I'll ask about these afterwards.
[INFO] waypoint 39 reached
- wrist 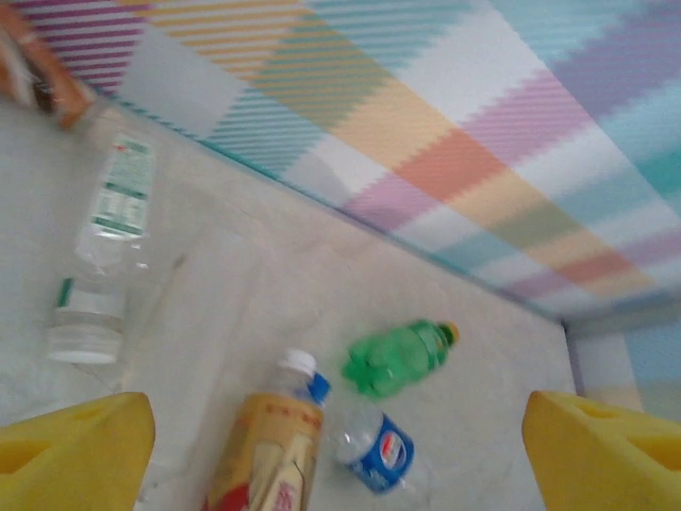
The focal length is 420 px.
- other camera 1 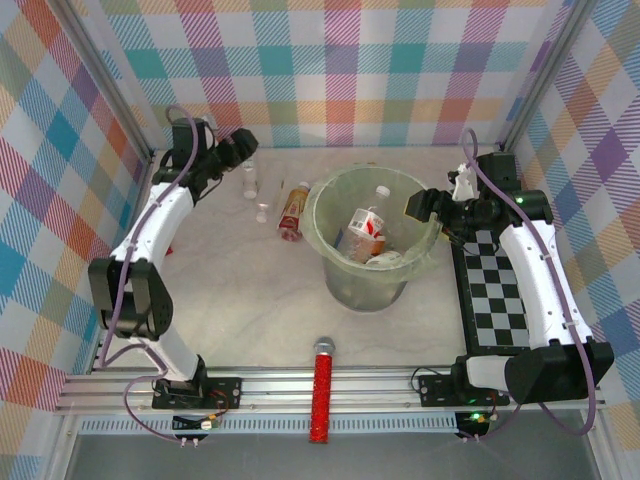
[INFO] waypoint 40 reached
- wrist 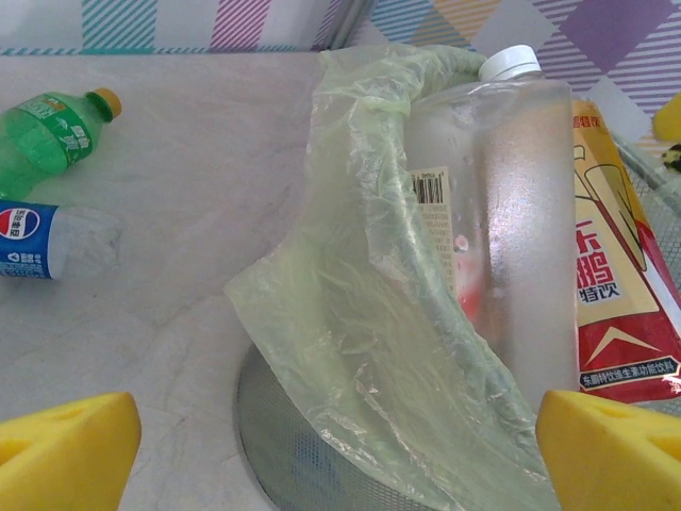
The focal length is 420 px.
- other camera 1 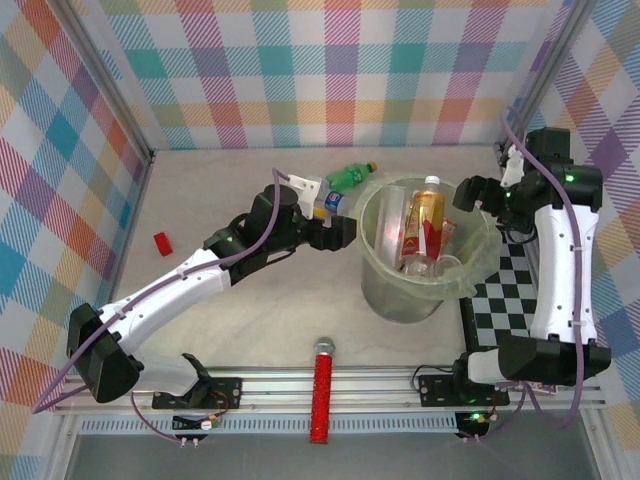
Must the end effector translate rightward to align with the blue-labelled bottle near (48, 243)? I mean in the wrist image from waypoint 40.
No.

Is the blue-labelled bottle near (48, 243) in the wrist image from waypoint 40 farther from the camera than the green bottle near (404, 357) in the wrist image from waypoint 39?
No.

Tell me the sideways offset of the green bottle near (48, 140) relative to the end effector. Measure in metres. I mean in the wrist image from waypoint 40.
Left by 0.239 meters.

